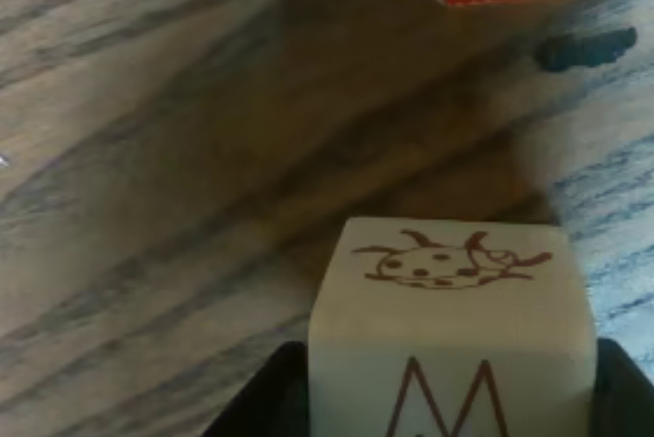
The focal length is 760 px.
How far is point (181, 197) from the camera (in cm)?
10.7
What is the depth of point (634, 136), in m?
0.10
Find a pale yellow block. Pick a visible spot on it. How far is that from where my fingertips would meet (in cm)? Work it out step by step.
Where the fingertips would meet: pixel (429, 382), depth: about 9.5 cm
Pale yellow block: pixel (451, 323), depth: about 8.1 cm
Forward = object depth - fingertip depth = 8.1 - 9.5 = -1.4 cm
Right of the fingertips: about 0.3 cm
Down from the fingertips: about -1.1 cm
Straight-line distance = sqrt(forward^2 + right^2 + down^2) = sqrt((-1.4)^2 + 0.3^2 + (-1.1)^2) = 1.8 cm
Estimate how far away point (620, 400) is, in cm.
7.6
